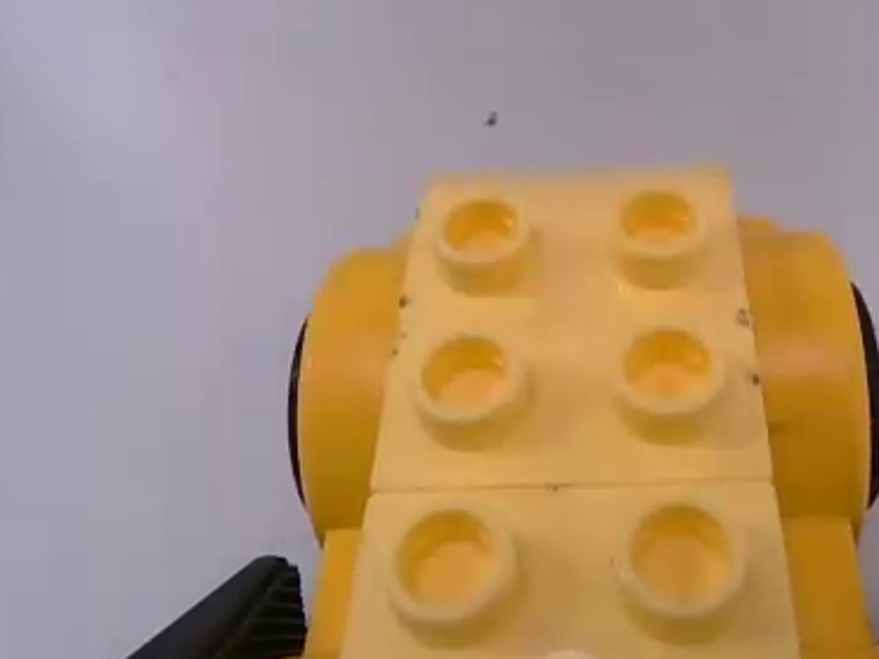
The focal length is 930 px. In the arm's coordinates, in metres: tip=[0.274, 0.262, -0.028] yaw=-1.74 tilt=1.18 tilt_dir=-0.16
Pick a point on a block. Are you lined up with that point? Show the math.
Block: at (570, 655)
Spot straight below the gripper: (588, 605)
Error right in the image: about -0.001 m
Error up in the image: about -0.014 m
Image right, in the arm's axes = (cos(yaw), sin(yaw)) = (cos(-1.74), sin(-1.74)) = (-0.168, -0.986)
Image up, in the arm's axes = (-sin(yaw), cos(yaw)) = (0.986, -0.168)
Move = error right * image right + error up * image up = -0.001 * (-0.168, -0.986) + (-0.014) * (0.986, -0.168) = (-0.014, 0.003) m
Goal = tip + move = (0.274, 0.262) + (-0.014, 0.003) = (0.260, 0.265) m
Length of the move = sqrt((-0.014)^2 + 0.003^2) = 0.014 m
Lined up (within 0.02 m)? 0.014 < 0.02, so yes
